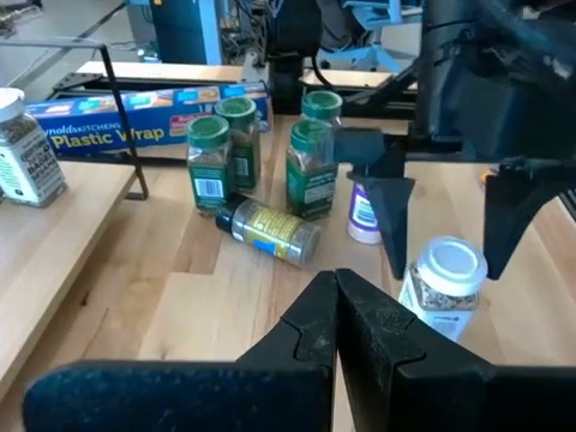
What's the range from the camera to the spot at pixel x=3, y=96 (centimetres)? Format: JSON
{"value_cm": 34.4}
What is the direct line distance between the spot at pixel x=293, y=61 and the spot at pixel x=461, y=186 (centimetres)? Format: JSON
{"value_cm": 30.1}
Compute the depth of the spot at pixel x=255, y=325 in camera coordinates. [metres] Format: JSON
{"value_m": 0.347}
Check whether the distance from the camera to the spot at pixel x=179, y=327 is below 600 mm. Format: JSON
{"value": true}
